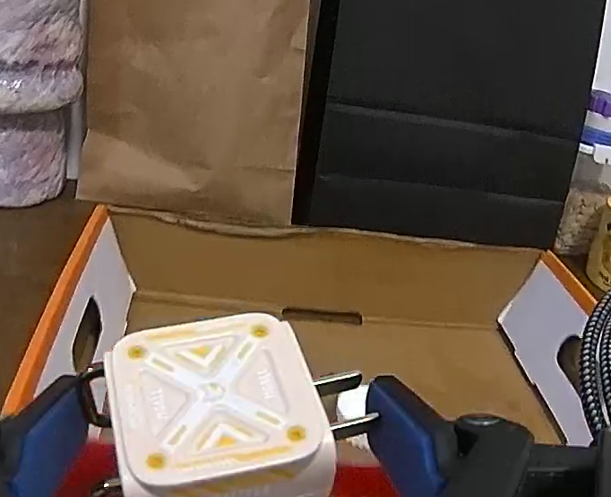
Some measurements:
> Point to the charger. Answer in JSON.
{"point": [221, 423]}
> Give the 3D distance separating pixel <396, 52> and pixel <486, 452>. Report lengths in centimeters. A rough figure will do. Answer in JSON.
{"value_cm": 50}
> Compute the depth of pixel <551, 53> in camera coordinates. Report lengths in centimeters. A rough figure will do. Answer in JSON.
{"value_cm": 57}
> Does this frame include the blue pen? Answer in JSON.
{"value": false}
